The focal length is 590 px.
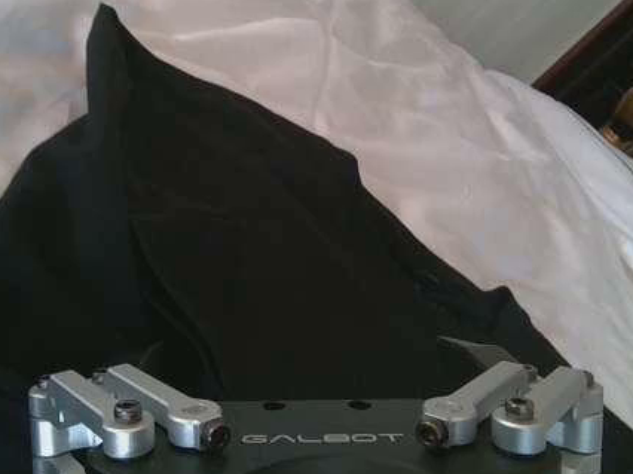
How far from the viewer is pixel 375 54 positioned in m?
0.746

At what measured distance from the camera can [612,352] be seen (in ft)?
1.930

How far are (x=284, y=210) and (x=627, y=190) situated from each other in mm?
992

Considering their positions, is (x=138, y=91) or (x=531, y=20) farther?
(x=531, y=20)

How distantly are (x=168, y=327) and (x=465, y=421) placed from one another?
123mm

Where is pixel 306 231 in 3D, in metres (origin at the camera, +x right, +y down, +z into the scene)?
(-0.005, -0.003, 0.310)

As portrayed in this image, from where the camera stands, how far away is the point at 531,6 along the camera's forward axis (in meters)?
3.327

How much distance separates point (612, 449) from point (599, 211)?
0.710 metres

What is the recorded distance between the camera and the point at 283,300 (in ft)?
0.877

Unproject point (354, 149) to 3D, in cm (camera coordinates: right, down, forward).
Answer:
(2.9, -6.9, 46.1)

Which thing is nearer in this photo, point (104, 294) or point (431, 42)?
point (104, 294)

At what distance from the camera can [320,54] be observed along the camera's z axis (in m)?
0.538

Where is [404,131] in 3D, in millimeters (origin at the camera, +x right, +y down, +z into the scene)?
(87, -105, 584)

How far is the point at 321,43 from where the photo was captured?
56.1cm

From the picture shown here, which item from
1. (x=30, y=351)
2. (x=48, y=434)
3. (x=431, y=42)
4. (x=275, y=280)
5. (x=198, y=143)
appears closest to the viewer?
(x=48, y=434)

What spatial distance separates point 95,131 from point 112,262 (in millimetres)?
62

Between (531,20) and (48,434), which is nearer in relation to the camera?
(48,434)

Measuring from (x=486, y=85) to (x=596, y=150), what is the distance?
26.8 centimetres

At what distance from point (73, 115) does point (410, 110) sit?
462 mm

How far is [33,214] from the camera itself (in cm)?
19.7

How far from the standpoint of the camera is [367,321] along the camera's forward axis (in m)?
0.306

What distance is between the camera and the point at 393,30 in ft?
3.065

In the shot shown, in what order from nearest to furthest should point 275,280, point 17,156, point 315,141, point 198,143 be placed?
point 17,156, point 275,280, point 198,143, point 315,141
